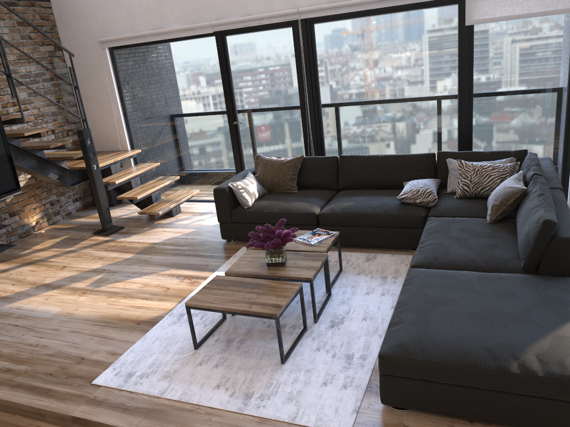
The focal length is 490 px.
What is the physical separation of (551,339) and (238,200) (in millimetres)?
3189

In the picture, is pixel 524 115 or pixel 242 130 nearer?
pixel 524 115

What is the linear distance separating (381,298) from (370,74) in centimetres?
263

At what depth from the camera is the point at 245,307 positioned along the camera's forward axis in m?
2.99

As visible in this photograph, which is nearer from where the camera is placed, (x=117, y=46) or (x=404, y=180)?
(x=404, y=180)

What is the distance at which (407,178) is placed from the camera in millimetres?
4763

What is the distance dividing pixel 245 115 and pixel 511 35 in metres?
2.91

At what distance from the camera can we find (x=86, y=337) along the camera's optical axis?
3575mm

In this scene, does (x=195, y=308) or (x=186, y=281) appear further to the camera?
(x=186, y=281)

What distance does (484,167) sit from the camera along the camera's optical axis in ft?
13.9

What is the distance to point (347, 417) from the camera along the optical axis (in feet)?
8.24

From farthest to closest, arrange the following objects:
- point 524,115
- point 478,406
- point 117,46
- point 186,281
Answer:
1. point 117,46
2. point 524,115
3. point 186,281
4. point 478,406

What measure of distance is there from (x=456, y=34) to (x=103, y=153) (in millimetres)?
4525

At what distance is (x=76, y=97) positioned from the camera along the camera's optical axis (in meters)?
5.41

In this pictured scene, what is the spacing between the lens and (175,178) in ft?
20.8

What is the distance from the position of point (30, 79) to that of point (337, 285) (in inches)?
143

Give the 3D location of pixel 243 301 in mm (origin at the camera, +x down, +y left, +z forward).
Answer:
(500, 257, 3062)

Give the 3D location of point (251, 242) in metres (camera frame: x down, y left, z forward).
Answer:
(0.15, 0.24, 3.48)

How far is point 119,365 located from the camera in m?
3.18

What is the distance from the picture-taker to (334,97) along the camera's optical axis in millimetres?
5393

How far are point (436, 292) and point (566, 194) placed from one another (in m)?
2.82

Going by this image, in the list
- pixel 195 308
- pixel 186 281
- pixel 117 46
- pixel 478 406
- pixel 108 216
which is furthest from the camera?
pixel 117 46

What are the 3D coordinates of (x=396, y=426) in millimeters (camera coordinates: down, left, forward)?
(1011, -545, 2424)
